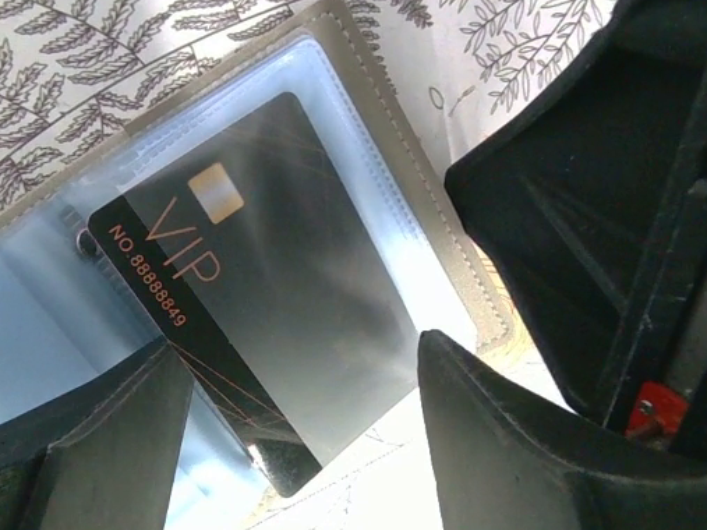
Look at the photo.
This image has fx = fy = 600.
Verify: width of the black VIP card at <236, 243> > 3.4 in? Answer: No
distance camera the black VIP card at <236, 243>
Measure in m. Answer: 0.133 m
